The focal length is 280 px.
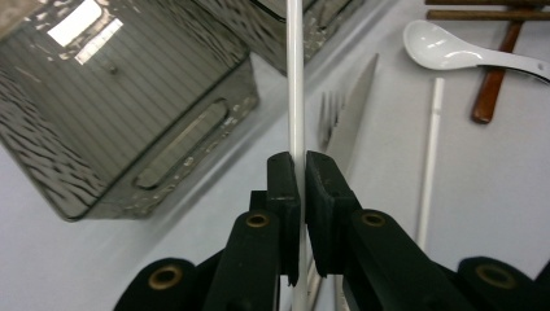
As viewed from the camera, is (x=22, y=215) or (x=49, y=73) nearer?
(x=22, y=215)

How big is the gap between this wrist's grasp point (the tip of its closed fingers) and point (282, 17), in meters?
0.123

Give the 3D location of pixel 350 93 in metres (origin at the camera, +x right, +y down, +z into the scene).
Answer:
(0.061, -0.050, 0.226)

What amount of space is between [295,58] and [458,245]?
0.207m

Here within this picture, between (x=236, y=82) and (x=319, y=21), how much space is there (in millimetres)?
84

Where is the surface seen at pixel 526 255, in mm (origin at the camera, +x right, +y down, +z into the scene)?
(189, 75, 210)

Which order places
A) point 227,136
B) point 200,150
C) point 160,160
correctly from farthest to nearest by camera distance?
point 227,136 → point 200,150 → point 160,160

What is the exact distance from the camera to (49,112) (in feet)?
0.873

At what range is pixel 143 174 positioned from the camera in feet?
0.605

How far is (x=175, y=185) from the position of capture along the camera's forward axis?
0.779ft

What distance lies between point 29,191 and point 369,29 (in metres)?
0.346

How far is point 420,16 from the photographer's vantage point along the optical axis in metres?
0.265

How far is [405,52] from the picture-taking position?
0.257 metres

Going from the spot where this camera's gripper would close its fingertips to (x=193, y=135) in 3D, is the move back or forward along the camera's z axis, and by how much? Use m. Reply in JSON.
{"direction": "forward", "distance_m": 0.088}

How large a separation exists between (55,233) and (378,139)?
0.288m

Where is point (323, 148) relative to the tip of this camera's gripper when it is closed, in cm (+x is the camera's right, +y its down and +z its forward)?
(3.2, -1.4, 12.5)

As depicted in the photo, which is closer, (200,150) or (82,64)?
(200,150)

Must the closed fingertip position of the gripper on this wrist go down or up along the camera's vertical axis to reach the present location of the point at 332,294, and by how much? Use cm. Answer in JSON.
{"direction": "down", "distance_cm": 9.8}

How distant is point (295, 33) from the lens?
3.78 inches

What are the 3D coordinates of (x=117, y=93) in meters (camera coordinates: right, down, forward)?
(-0.149, -0.059, 0.265)

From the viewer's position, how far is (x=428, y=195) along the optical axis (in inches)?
8.88

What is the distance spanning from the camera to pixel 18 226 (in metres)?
0.243

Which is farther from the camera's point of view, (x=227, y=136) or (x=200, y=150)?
(x=227, y=136)

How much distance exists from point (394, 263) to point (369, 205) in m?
0.181

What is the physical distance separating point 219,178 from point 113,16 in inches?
8.10

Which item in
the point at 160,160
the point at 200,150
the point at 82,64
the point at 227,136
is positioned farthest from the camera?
the point at 82,64

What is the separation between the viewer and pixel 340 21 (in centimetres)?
25.2
